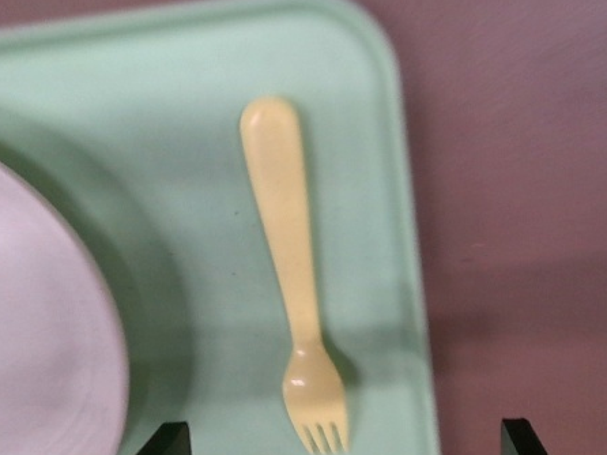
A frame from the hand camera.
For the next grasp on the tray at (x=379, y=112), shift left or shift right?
My answer: right.
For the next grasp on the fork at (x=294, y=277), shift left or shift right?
My answer: left.
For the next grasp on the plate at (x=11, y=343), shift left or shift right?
My answer: left.
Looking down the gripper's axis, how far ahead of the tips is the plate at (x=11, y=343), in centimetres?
Looks like 7.0 centimetres.
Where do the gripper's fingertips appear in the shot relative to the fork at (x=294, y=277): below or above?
The gripper's fingertips appear below the fork at (x=294, y=277) in the shot.
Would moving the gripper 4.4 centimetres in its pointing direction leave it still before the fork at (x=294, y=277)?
yes
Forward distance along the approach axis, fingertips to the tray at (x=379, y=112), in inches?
Something like 2.1 inches.
